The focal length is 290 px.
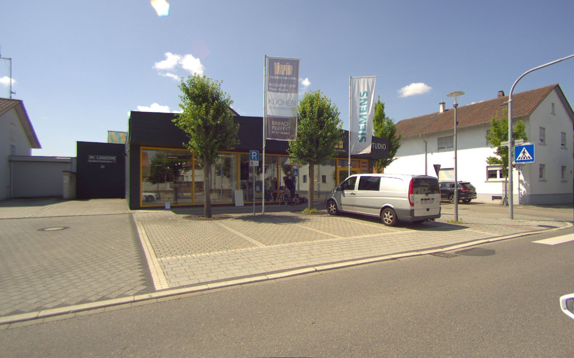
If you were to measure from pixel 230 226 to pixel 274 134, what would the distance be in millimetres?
5341

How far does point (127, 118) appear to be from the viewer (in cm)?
1279

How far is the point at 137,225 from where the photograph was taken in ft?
29.4

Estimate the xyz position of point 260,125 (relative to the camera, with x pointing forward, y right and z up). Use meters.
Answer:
(15.58, -1.51, 2.82)

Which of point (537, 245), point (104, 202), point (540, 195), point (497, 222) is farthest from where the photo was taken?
point (540, 195)

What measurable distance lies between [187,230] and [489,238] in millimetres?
8774

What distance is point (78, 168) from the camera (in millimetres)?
20779

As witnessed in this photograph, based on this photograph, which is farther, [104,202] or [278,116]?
[104,202]

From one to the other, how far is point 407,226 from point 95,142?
21.6m

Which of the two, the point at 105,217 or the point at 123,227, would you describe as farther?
the point at 105,217

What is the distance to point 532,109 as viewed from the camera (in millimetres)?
23094

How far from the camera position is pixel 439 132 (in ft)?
94.1

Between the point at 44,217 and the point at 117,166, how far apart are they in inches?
497

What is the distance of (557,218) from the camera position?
520 inches

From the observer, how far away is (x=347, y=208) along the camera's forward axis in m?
12.5

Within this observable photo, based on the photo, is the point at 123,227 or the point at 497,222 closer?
the point at 123,227

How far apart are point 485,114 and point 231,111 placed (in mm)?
23440

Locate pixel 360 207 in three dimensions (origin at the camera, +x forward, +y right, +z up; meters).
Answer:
(11.83, 2.89, -1.03)

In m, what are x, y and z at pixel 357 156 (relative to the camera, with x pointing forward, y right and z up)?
(21.18, 4.90, 1.69)

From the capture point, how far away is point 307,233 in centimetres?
853

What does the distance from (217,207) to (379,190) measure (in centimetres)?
768

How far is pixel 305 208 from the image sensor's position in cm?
1423

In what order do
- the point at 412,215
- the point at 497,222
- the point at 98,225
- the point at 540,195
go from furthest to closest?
the point at 540,195 > the point at 497,222 > the point at 412,215 > the point at 98,225
